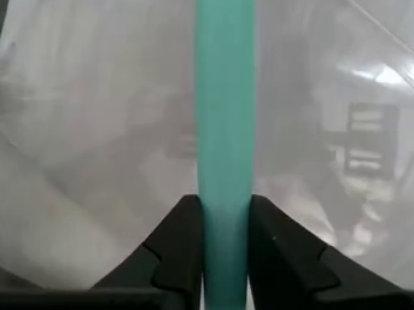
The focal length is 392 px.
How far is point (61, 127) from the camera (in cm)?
18.7
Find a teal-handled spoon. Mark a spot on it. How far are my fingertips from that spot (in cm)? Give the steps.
Where the fingertips would meet: pixel (222, 214), depth ≈ 10.9 cm
Teal-handled spoon: pixel (226, 109), depth ≈ 9.4 cm
Forward = object depth - fingertip depth = 9.4 - 10.9 = -1.5 cm
Right of the fingertips ≈ 0.0 cm
Down from the fingertips ≈ -2.8 cm
Total distance = √(forward² + right² + down²) = √((-1.5)² + 0.0² + (-2.8)²) = 3.2 cm
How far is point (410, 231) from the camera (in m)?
0.16
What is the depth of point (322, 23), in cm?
15.4
